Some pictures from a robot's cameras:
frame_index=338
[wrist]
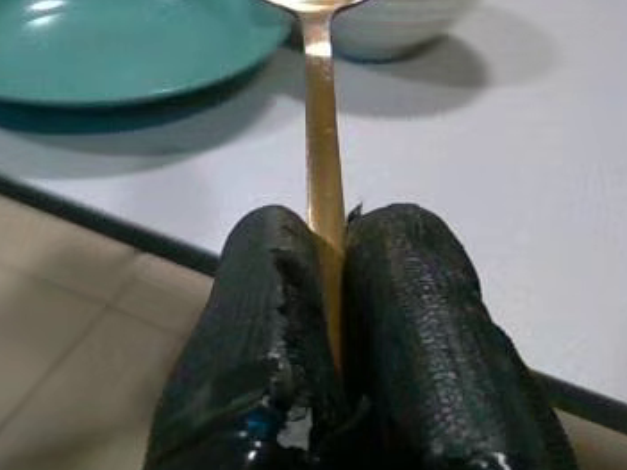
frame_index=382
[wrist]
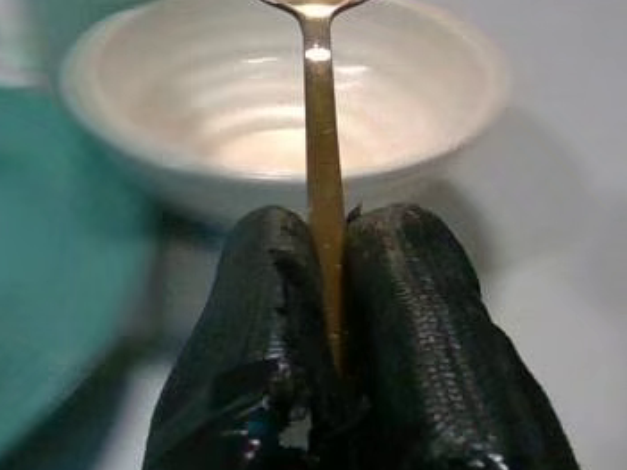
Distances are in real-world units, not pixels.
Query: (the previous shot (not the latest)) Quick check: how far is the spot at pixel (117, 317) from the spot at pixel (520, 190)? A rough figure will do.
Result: 32 inches
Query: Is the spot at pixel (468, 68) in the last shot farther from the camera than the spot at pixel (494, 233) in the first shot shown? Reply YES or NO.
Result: NO
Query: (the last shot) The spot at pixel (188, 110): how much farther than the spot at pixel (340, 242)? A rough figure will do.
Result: 8 inches
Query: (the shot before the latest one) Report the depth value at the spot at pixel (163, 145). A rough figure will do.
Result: 13 inches
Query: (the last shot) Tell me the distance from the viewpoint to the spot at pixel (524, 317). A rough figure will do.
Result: 10 inches
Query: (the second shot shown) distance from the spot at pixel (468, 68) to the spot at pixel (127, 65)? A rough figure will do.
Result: 5 inches
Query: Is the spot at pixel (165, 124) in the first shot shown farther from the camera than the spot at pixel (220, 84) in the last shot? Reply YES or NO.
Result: YES
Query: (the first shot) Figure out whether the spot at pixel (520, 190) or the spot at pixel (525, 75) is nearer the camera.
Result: the spot at pixel (520, 190)
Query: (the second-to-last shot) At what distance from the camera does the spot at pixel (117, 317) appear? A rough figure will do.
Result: 41 inches
